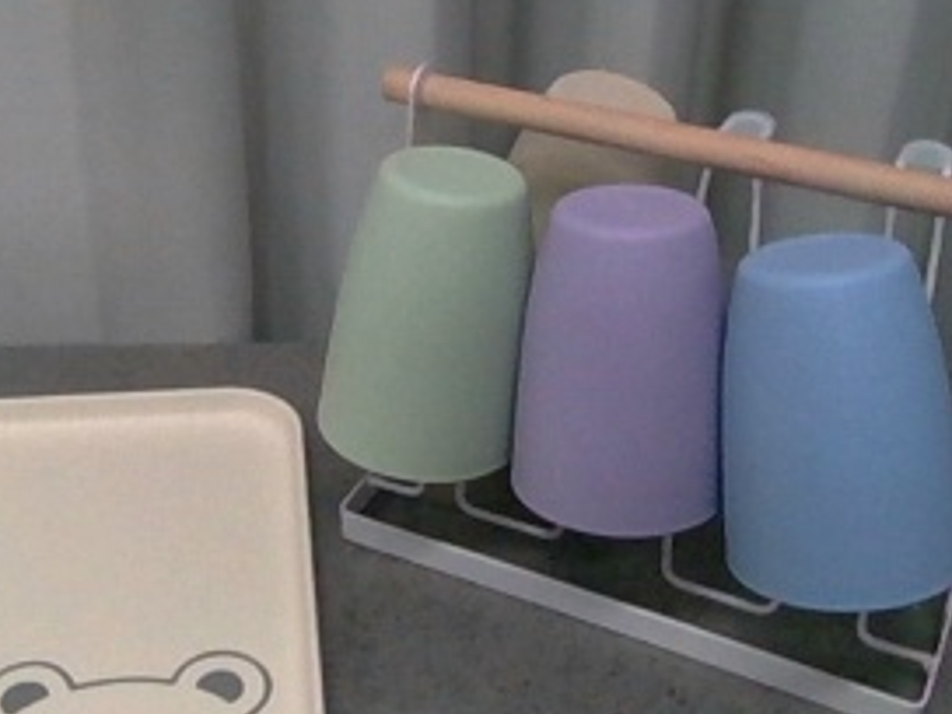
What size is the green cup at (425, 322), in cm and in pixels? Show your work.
Actual span ≈ 11.9 cm
Opposite edges: (408, 477), (446, 147)
Span in the image = sqrt((446 - 408)^2 + (477 - 147)^2) = 332 px
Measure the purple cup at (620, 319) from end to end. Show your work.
Actual span ≈ 11.7 cm
Opposite edges: (611, 537), (626, 187)
Span in the image = sqrt((626 - 611)^2 + (537 - 187)^2) = 350 px
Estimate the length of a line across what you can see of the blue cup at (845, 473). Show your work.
Actual span ≈ 11.6 cm
Opposite edges: (845, 236), (845, 610)
Span in the image = 610 - 236 = 374 px
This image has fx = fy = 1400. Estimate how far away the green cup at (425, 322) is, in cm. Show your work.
Depth = focal length * actual span / span in the image = 1400 * 11.9 / 332 = 50.2 cm
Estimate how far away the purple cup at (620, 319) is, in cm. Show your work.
Depth = focal length * actual span / span in the image = 1400 * 11.7 / 350 = 46.8 cm
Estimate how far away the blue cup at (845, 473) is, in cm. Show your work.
Depth = focal length * actual span / span in the image = 1400 * 11.6 / 374 = 43.4 cm
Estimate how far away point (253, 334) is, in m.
0.721
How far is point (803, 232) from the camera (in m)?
0.498
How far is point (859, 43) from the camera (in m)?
0.639
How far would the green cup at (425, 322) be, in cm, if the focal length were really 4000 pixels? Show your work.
Depth = focal length * actual span / span in the image = 4000 * 11.9 / 332 = 143.4 cm
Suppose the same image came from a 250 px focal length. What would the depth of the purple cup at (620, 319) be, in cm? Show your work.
Depth = focal length * actual span / span in the image = 250 * 11.7 / 350 = 8.4 cm
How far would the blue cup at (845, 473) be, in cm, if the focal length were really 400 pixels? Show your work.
Depth = focal length * actual span / span in the image = 400 * 11.6 / 374 = 12.4 cm
